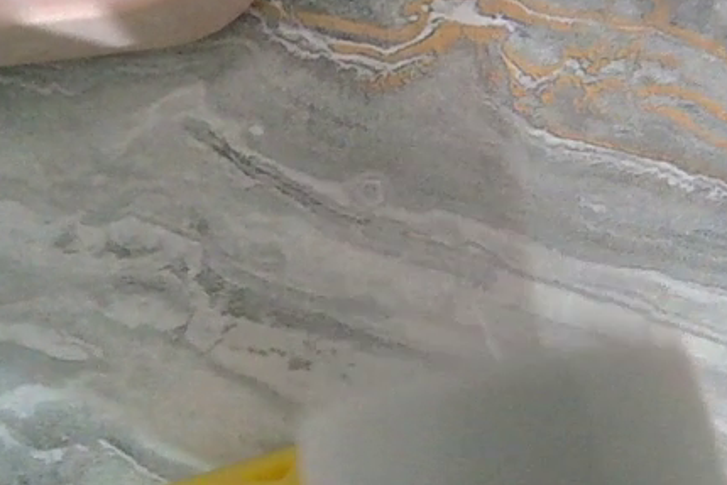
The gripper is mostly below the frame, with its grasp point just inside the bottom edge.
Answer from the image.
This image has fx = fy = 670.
The lateral move that lines the hand up with the blurred grey staple strip @ [513, 482] is 5 mm to the right.
